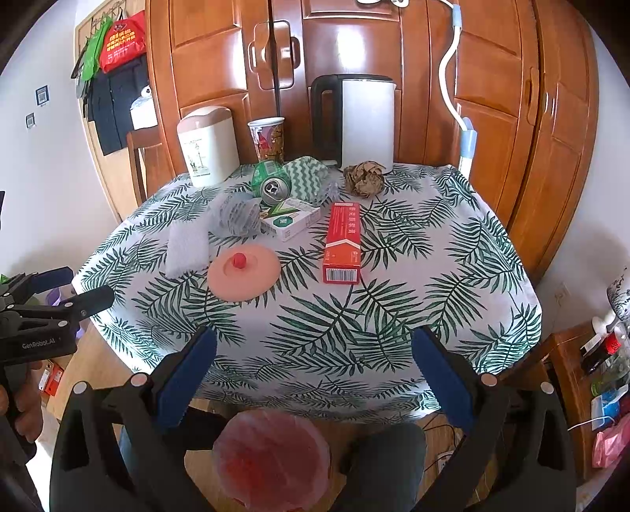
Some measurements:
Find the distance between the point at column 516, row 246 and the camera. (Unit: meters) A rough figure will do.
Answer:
about 0.69 meters
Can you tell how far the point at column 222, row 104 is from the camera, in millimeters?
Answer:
about 527 millimeters
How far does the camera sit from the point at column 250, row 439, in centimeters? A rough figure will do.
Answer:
about 56 centimeters
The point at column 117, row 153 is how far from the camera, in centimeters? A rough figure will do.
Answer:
about 120 centimeters
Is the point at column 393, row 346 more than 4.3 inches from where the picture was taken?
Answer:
yep
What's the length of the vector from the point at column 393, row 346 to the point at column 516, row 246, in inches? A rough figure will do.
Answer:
about 33 inches
